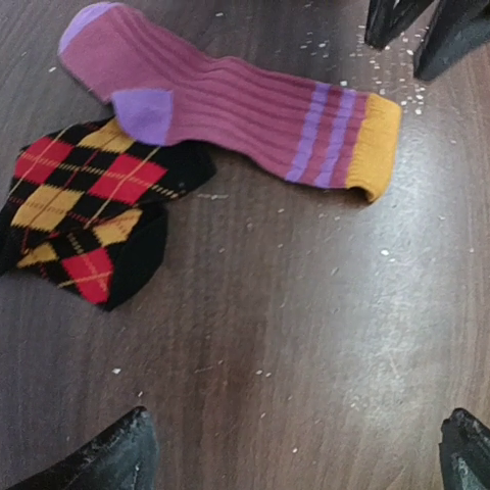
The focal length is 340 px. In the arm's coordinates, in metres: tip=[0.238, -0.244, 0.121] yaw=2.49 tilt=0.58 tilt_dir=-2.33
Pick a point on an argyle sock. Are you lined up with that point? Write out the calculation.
Argyle sock: at (81, 222)
Going straight down, the gripper lands at: (286, 367)
Offset right in the image ≈ -0.135 m
Offset up in the image ≈ 0.088 m
Image right, in the arm's axes = (cos(yaw), sin(yaw)) = (cos(2.49), sin(2.49)) = (-0.795, 0.606)
Image up, in the arm's axes = (-sin(yaw), cos(yaw)) = (-0.606, -0.795)
Move = offset right * image right + offset up * image up = -0.135 * (-0.795, 0.606) + 0.088 * (-0.606, -0.795) = (0.054, -0.152) m
New position = tip + move = (0.238, -0.244) + (0.054, -0.152) = (0.292, -0.396) m
Length of the move = sqrt(0.054^2 + (-0.152)^2) = 0.161 m
Lined up (within 0.02 m)? 0.161 >= 0.02, so no
